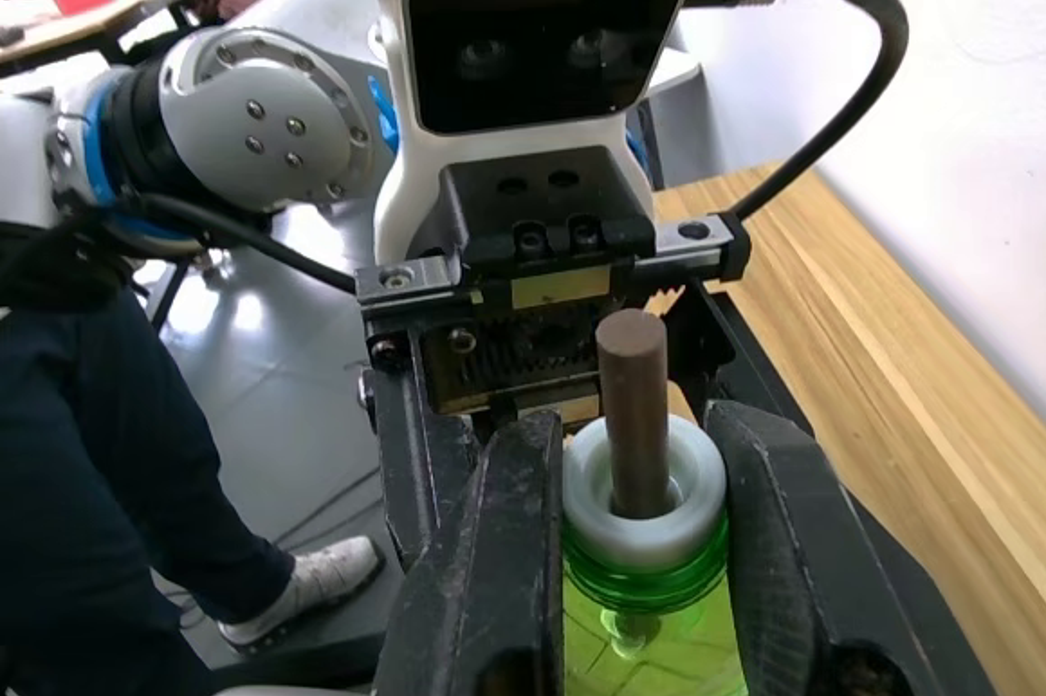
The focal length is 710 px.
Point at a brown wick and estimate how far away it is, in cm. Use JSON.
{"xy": [635, 413], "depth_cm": 7.7}
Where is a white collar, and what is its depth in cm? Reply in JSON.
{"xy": [644, 543], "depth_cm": 8.1}
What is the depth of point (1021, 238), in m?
0.353
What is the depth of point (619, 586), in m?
0.086
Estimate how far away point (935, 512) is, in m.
0.355
